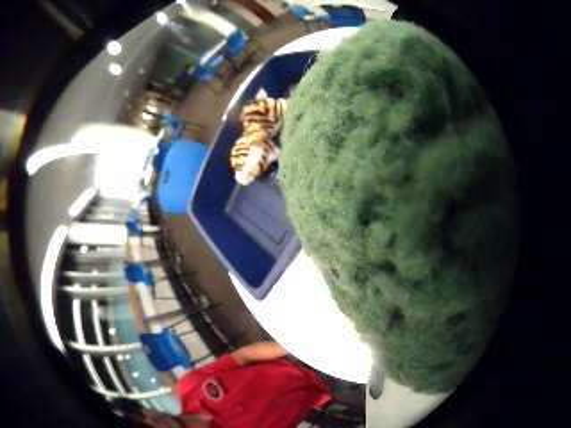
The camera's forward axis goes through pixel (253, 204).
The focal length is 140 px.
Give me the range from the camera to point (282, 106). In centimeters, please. around 18.9 centimeters
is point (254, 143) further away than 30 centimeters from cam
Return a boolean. false
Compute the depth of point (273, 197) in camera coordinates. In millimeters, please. around 268 millimeters
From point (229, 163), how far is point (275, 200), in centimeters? around 13.7 centimeters
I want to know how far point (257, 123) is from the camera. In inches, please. around 7.9 inches
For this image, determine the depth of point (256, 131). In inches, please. around 8.0 inches
